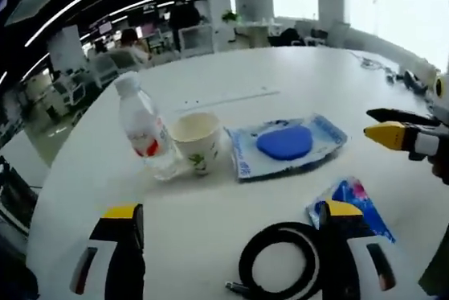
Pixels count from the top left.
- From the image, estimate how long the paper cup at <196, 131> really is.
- ~9.3 centimeters
